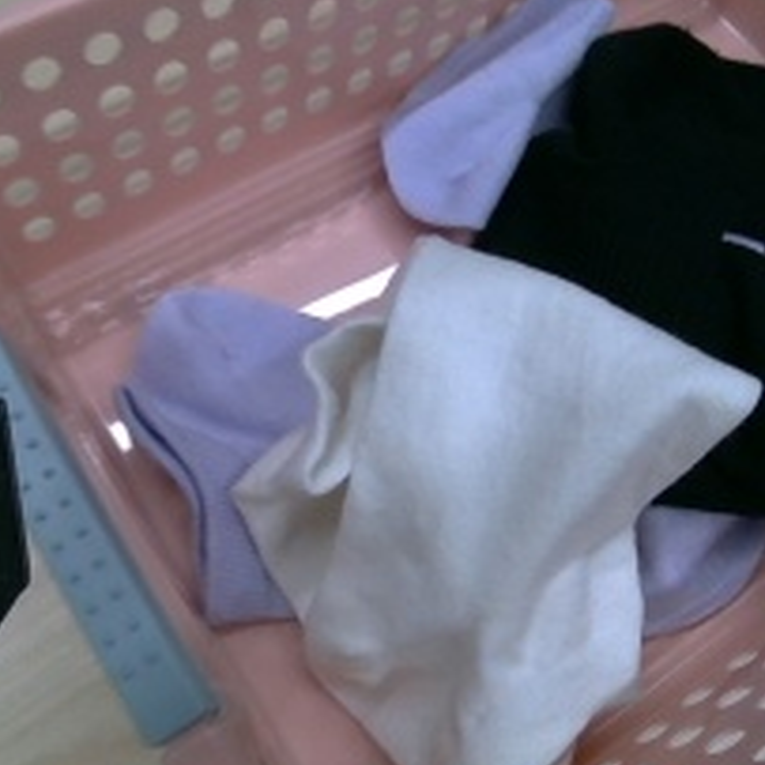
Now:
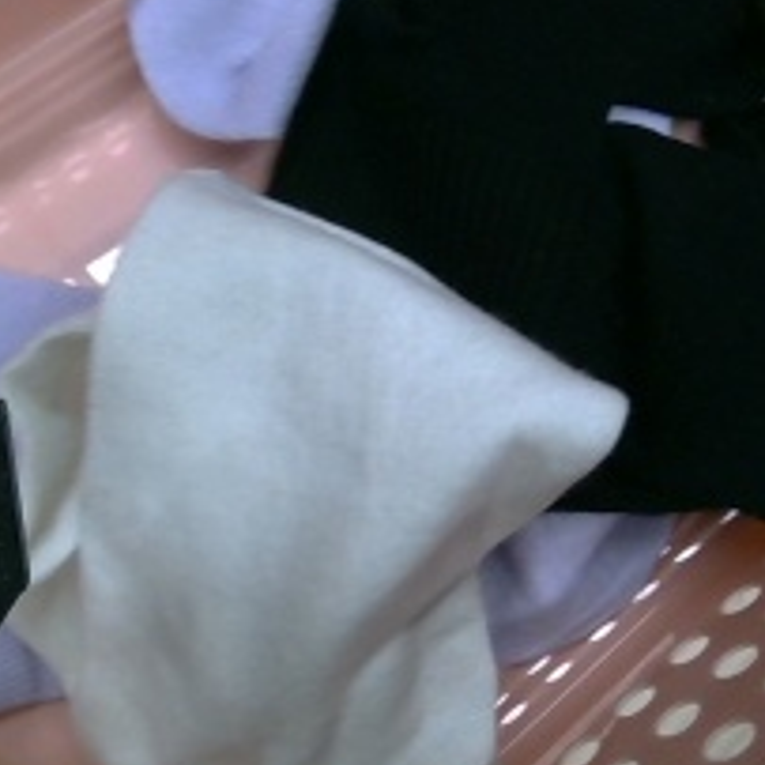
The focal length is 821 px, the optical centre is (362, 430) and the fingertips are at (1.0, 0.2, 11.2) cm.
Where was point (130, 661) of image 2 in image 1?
[373, 566]
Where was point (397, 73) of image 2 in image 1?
[575, 189]
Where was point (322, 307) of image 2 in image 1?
[549, 315]
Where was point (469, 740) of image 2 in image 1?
[622, 654]
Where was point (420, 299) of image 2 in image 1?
[619, 313]
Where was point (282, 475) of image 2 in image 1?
[514, 424]
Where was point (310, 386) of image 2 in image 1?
[539, 365]
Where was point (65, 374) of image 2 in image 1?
[344, 357]
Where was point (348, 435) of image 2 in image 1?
[567, 395]
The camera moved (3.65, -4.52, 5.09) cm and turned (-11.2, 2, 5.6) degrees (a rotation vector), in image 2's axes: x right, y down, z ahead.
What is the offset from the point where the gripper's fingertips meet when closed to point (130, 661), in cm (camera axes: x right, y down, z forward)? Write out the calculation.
Match in image 1: (373, 566)
Lens distortion: small
With the camera's turn undone = (373, 566) rotated by (11.2, -2, -5.6) degrees = (350, 404)
Parallax in y = 404 - 661 = -257 px
Pixels from centre = 404 - 430 = -26 px
Depth = (focal length * move down - pixels from centre * move ahead) / parallax = (821 * (-4.52) - (-26) * 5.09) / (-257) = (-3710.92 - (-132.34)) / (-257) = -3578.58 / (-257) = 13.9 cm
Right of the camera = (x - centre x) * depth / focal length = (130 - 362) * 13.9 / 821 = -3.9 cm
Down from the camera = (y - centre y) * depth / focal length = (661 - 430) * 13.9 / 821 = 3.9 cm
Offset = (right, down, depth) - fingertips = (-3.9, 3.9, 13.9) - (1.0, 0.2, 11.2) = (-4.9, 3.7, 2.7) cm
Between the fingers? no
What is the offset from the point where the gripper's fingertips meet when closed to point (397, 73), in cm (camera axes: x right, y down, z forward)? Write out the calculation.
Match in image 1: (575, 189)
Lens distortion: small
With the camera's turn undone = (575, 189) rotated by (11.2, -2, -5.6) degrees = (527, -16)
Parallax in x = 527 - 397 = 130 px
Pixels from centre = 527 - 362 = 165 px
Depth = (focal length * move right - pixels from centre * move ahead) / parallax = (821 * 3.65 - 165 * 5.09) / 130 = (2996.65 - 839.85) / 130 = 2156.8 / 130 = 16.6 cm
Right of the camera = (x - centre x) * depth / focal length = (397 - 362) * 16.6 / 821 = 0.7 cm
Down from the camera = (y - centre y) * depth / focal length = (73 - 430) * 16.6 / 821 = -7.2 cm
Offset = (right, down, depth) - fingertips = (0.7, -7.2, 16.6) - (1.0, 0.2, 11.2) = (-0.3, -7.4, 5.4) cm
Between the fingers? no
